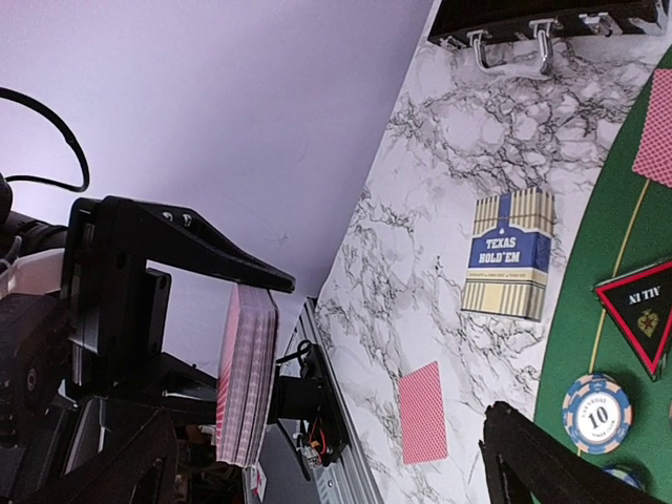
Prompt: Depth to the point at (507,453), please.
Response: Roughly 7.8 centimeters.

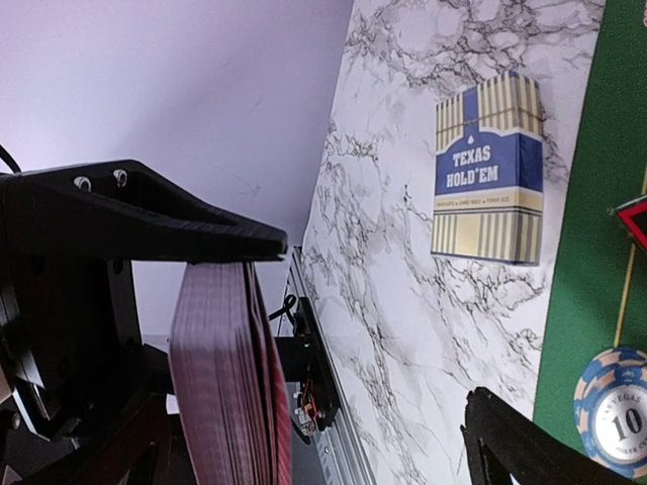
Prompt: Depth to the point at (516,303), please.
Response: Roughly 14.8 centimeters.

